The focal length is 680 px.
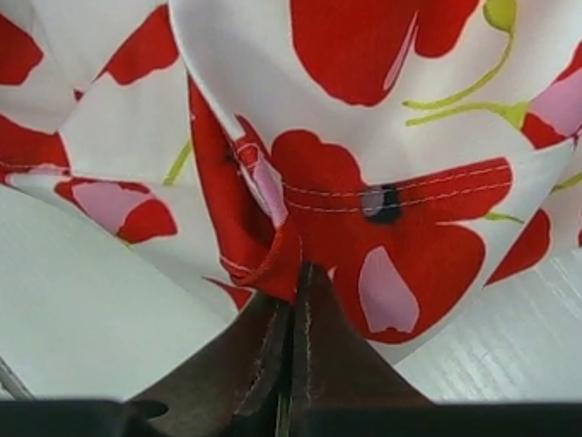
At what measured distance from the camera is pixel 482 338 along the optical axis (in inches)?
8.21

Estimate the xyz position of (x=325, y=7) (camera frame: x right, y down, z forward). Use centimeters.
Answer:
(0.8, -4.9, 15.5)

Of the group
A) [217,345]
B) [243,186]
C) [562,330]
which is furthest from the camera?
[562,330]

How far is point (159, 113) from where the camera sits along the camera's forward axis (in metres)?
0.191

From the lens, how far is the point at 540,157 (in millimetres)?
160

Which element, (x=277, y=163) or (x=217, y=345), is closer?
(x=217, y=345)

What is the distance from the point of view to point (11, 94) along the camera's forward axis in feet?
0.711

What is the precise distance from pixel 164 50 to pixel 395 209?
80 millimetres

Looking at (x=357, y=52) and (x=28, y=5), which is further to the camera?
(x=28, y=5)

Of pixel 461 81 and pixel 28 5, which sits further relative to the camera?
pixel 28 5

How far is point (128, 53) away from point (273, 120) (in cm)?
6.2

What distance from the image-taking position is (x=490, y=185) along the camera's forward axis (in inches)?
6.50

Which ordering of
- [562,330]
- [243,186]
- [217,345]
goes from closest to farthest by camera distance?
[217,345] → [243,186] → [562,330]

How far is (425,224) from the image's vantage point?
17.2cm

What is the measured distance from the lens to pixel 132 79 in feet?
0.646

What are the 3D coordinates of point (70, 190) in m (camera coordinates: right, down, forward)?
(-0.063, -0.008, 0.196)

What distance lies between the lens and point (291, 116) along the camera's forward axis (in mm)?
164

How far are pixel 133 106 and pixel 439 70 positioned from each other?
87mm

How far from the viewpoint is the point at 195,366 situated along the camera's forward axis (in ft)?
0.302

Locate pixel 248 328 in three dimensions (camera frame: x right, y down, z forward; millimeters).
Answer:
(-6, 17, 106)

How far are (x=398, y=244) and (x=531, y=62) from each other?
56 mm

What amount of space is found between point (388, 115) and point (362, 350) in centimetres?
9.0

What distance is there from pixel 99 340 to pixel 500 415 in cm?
23.1
